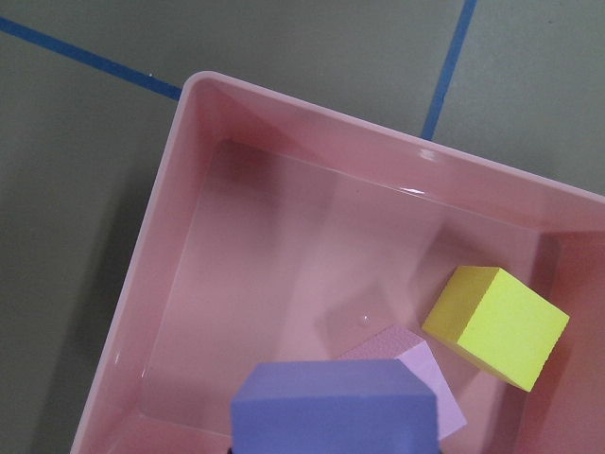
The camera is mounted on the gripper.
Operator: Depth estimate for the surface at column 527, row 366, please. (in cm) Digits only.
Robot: 30.5
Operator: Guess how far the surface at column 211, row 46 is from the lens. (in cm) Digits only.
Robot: 35.0
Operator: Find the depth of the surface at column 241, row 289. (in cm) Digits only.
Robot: 34.1
